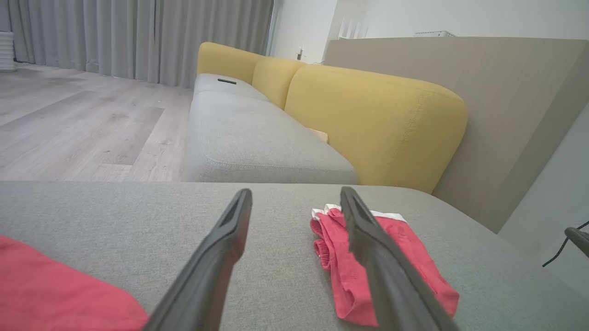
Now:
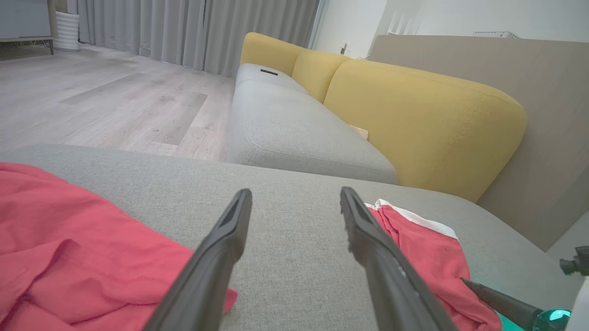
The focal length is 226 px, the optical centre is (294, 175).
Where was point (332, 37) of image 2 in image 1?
[287, 43]
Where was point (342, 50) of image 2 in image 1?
[298, 56]
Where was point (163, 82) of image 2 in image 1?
[114, 98]
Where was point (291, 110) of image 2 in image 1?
[248, 119]
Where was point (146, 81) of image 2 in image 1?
[94, 99]
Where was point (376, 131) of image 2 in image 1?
[334, 133]
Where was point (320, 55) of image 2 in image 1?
[277, 62]
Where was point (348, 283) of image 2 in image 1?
[297, 297]
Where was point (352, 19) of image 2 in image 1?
[305, 25]
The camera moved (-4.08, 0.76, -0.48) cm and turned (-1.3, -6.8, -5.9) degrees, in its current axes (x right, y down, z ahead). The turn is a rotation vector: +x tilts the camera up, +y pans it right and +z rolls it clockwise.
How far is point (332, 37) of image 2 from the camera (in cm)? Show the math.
In image 1: (287, 43)
Lens distortion: small
Corrected for the turn = (287, 43) rotated by (1.3, 6.8, 5.9) degrees = (328, 36)
Shift in x = 328 - 332 = -4 px, too small to triangulate
Depth by eye ~ 252.7 cm
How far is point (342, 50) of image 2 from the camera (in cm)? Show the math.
In image 1: (298, 56)
Lens distortion: small
Corrected for the turn = (298, 56) rotated by (1.3, 6.8, 5.9) degrees = (338, 50)
Shift in x = 338 - 342 = -4 px, too small to triangulate
Depth by eye ~ 221.6 cm
